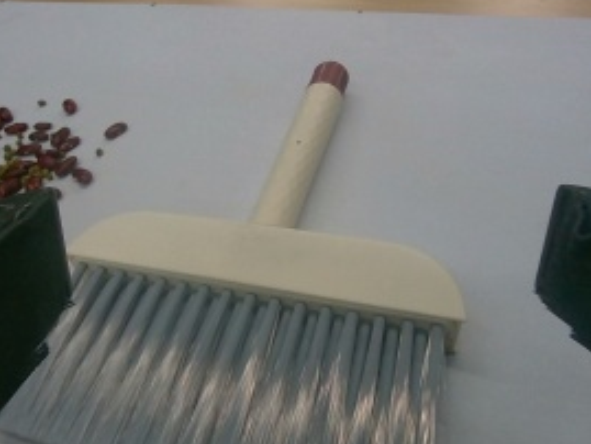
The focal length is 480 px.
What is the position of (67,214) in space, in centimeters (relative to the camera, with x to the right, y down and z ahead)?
(-12.1, -0.4, 24.6)

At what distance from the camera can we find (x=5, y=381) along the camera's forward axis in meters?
0.067

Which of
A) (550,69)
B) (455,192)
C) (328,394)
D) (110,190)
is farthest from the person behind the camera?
(550,69)

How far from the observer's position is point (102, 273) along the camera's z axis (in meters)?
0.195

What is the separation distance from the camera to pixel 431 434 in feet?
0.479

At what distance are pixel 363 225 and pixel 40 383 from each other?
0.149 meters

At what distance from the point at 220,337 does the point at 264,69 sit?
8.67 inches

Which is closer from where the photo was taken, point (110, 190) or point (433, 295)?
point (433, 295)

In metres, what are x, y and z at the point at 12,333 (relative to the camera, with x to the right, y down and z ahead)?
(-0.042, 0.016, 0.068)

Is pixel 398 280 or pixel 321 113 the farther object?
pixel 321 113

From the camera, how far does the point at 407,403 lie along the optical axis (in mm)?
153

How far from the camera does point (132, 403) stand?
17.0 cm

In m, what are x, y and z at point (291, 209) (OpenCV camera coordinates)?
(-0.002, -0.006, 0.214)

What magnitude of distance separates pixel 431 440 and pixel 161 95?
0.895ft

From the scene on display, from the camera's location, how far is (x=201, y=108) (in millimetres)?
310

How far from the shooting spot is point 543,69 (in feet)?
1.011

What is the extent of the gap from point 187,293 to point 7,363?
0.123m

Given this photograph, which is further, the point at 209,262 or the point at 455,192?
the point at 455,192

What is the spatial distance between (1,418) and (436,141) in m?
0.237

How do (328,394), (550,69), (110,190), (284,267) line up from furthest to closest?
1. (550,69)
2. (110,190)
3. (284,267)
4. (328,394)

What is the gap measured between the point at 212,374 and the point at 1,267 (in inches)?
4.65

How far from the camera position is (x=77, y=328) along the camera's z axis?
0.630ft

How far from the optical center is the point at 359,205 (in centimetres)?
23.4
